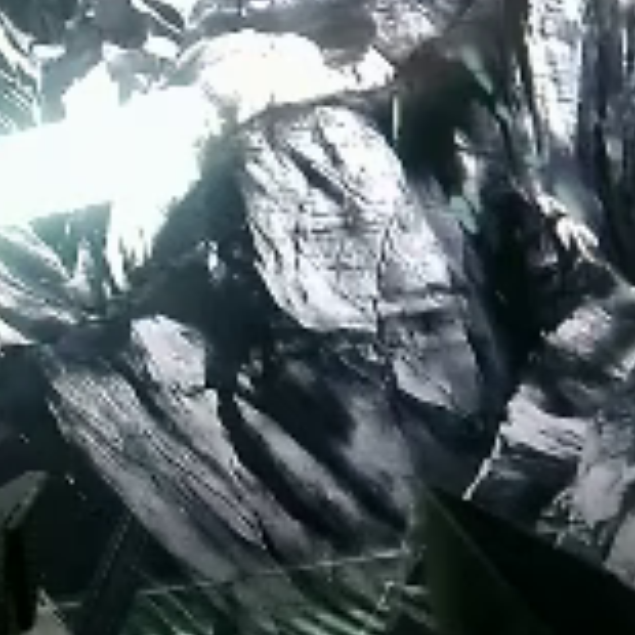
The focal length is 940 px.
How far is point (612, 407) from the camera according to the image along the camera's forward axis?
0.348 metres

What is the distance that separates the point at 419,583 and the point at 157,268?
0.167m

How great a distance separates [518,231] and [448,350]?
1.90 inches

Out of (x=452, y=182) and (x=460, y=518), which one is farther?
(x=452, y=182)

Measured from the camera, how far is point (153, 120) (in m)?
0.315

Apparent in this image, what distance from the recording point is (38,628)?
1.339 feet

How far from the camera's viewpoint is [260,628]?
0.399 m

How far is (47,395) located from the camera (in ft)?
1.181

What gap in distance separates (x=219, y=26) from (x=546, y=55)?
0.101m

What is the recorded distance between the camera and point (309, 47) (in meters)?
0.304

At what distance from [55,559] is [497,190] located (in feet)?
0.774

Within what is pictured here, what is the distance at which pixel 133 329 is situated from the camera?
34.6 cm

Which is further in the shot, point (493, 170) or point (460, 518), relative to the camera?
point (493, 170)

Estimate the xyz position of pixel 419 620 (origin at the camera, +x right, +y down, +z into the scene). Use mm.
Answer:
(42, 126, 391)

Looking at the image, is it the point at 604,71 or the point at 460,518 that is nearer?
the point at 460,518

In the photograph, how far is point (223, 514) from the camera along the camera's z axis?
376 millimetres

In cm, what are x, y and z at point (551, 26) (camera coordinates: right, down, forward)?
(6.9, -8.7, 29.9)

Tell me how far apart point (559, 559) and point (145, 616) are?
1.003 ft

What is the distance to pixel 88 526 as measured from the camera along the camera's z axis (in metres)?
0.384

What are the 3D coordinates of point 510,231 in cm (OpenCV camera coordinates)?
(6.3, -2.8, 32.5)

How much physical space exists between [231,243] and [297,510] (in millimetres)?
113
